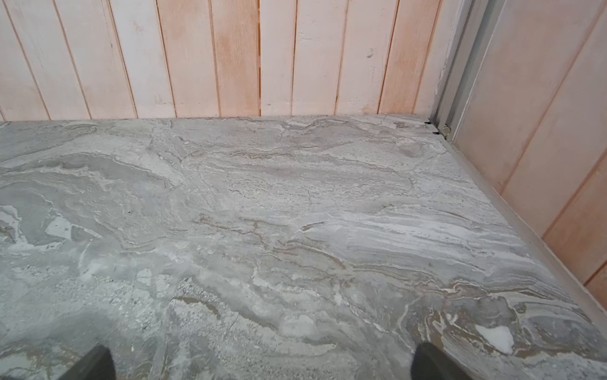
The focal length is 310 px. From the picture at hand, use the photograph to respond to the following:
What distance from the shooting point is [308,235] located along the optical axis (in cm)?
27.7

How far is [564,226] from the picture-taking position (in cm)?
33.4

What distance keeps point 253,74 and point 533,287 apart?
38.9 centimetres

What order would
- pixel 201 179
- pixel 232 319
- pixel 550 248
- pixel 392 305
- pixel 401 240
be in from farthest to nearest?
pixel 550 248, pixel 201 179, pixel 401 240, pixel 392 305, pixel 232 319

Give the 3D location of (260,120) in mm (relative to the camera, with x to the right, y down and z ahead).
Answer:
(-65, -92, 433)

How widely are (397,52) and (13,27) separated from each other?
1.796ft

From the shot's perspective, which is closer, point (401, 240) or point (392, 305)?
point (392, 305)

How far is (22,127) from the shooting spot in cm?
38.9

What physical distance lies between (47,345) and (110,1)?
0.398 m

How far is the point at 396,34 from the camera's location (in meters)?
0.446

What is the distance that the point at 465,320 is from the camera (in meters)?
0.230

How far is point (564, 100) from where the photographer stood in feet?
1.100

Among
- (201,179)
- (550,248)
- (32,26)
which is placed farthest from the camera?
(32,26)

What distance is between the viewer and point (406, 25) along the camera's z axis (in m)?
0.441

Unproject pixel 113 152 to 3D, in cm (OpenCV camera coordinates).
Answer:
(-24.0, -4.4, 35.6)

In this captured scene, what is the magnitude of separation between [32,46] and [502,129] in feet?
2.105

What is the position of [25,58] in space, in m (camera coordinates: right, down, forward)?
(-0.413, -0.182, 0.399)

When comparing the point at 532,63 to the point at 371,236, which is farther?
the point at 532,63

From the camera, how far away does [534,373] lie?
208mm

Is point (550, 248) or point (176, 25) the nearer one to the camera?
point (550, 248)

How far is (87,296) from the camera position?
212mm

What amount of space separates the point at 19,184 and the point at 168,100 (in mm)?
225

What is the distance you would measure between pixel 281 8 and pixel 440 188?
0.293m
